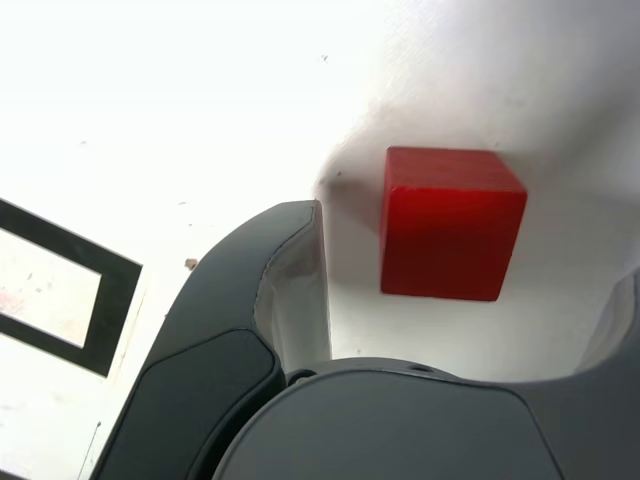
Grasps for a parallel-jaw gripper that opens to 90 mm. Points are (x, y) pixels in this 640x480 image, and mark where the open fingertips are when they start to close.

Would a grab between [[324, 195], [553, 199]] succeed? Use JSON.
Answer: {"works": true}

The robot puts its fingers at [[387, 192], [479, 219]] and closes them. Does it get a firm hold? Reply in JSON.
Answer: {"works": false, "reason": "too_narrow"}

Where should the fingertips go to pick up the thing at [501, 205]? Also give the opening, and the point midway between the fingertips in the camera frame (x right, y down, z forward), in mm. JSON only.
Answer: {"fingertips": [[329, 183], [537, 229]], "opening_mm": 81, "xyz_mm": [44, -13, 147]}

